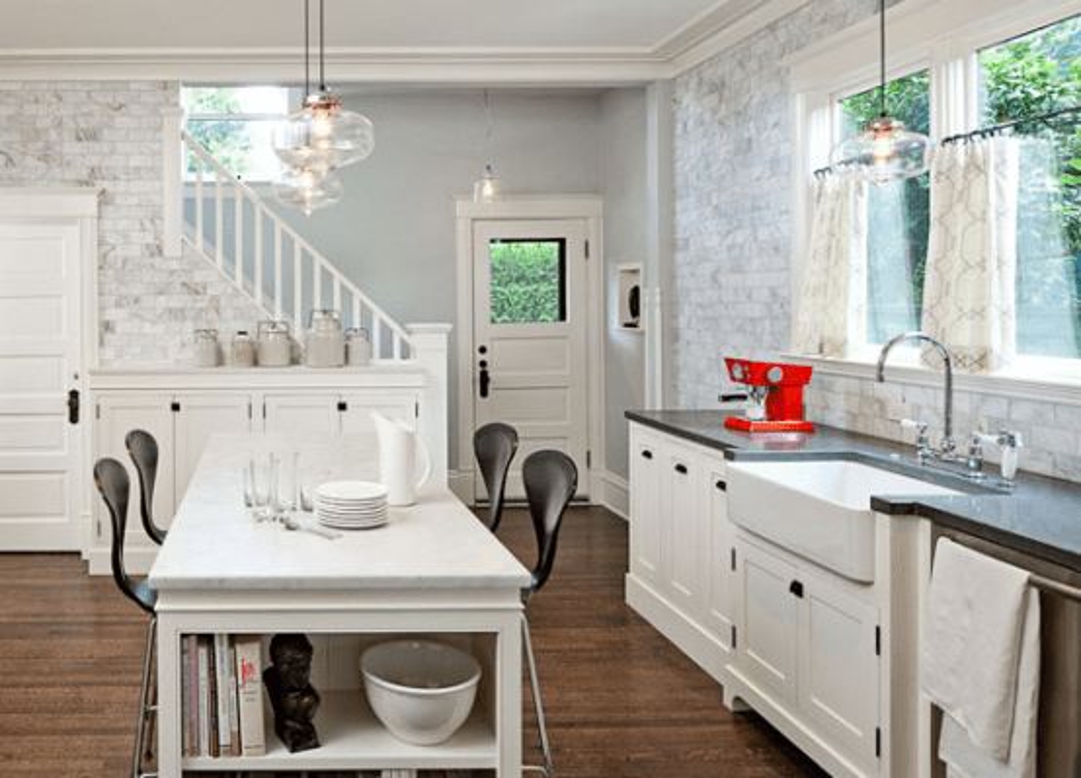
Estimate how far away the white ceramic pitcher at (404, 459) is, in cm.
350.0
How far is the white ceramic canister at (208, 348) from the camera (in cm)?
685.5
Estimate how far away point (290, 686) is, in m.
2.646
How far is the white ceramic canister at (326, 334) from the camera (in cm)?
692.6
